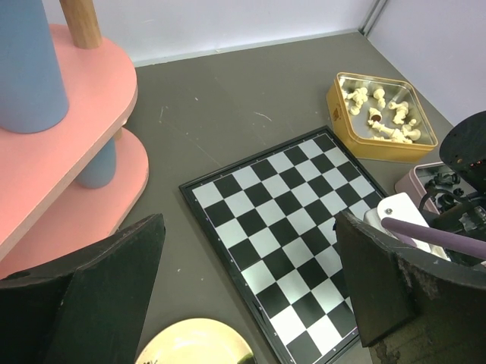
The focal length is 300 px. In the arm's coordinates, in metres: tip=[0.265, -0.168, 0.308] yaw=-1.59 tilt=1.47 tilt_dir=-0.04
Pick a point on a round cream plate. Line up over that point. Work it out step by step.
Round cream plate: pixel (194, 340)
Spot straight below the gripper: (209, 317)
Error right in the picture ≈ -0.015 m
Error up in the picture ≈ -0.025 m
Picture right, in the arm's axes = (cos(yaw), sin(yaw)) = (cos(-1.59), sin(-1.59)) = (-0.019, -1.000)
Picture up, in the arm's axes = (-sin(yaw), cos(yaw)) = (1.000, -0.019)
Move = error right · picture right + error up · picture up = -0.015 · (-0.019, -1.000) + (-0.025) · (1.000, -0.019) = (-0.025, 0.015) m
Target = tip + move = (0.265, -0.168) + (-0.025, 0.015) = (0.240, -0.153) m
Length of the move = √((-0.025)² + 0.015²) = 0.029 m
Lined up before moving (within 0.02 m)? 0.029 ≥ 0.02, so no
